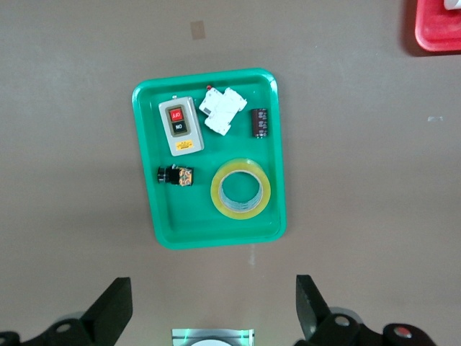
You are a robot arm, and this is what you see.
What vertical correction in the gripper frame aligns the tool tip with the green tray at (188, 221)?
Move the gripper 7.0 centimetres down.

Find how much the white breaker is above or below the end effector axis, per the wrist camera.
I'd say 15.4 centimetres up.

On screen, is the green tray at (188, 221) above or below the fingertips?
The green tray at (188, 221) appears above the fingertips in the picture.

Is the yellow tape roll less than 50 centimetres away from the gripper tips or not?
yes

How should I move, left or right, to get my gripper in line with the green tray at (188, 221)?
I'm going with left.

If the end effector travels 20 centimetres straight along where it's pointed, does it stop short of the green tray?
yes

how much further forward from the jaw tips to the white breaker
34.8 centimetres in the pointing direction.

